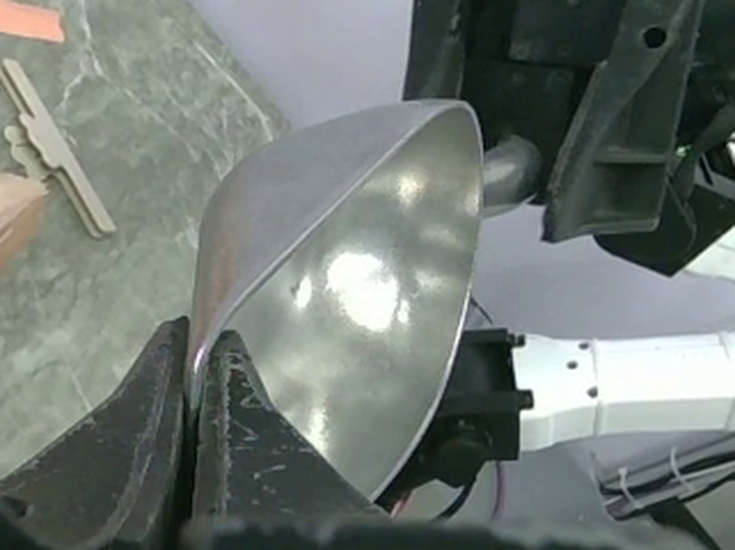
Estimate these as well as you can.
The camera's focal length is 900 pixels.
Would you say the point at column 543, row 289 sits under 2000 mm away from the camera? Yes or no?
yes
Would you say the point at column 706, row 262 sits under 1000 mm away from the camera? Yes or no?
yes
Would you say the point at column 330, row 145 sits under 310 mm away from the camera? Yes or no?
yes
